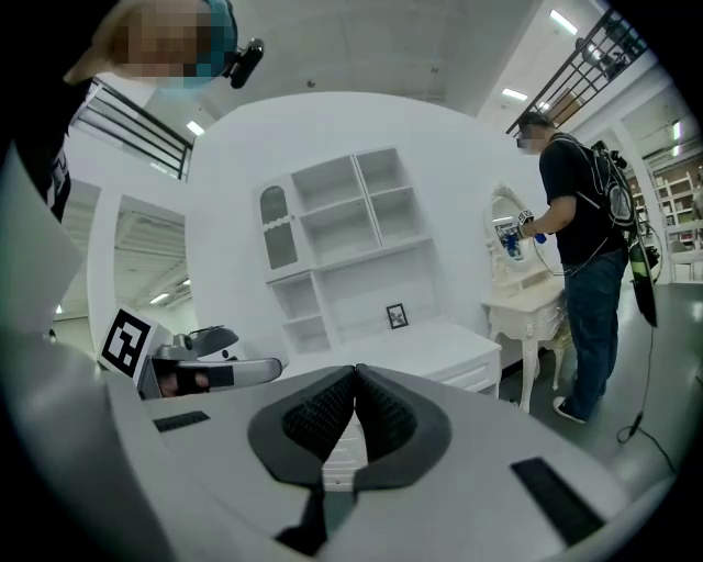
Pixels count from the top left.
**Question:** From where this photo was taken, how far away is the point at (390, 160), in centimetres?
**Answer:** It's about 104.1cm away.

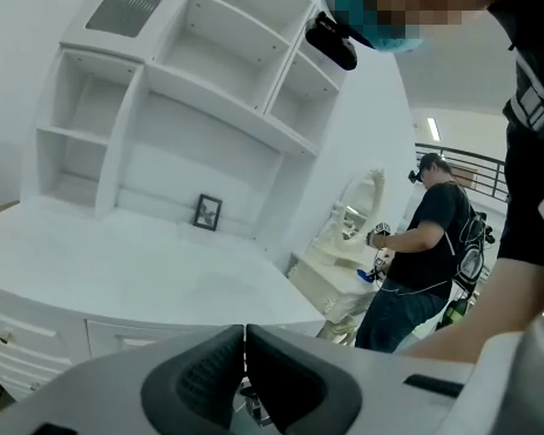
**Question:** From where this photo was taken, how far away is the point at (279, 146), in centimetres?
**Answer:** It's about 86.9cm away.

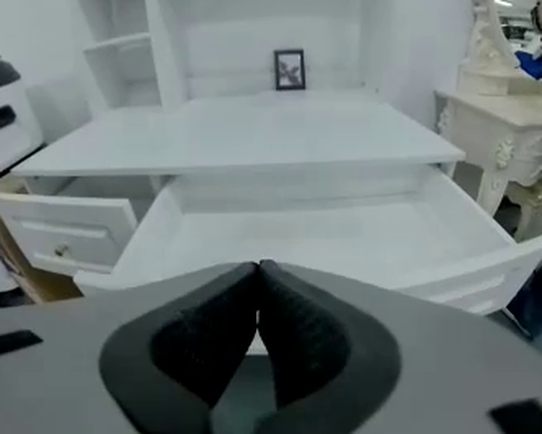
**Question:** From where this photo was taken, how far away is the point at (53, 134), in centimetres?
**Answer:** It's about 100.7cm away.

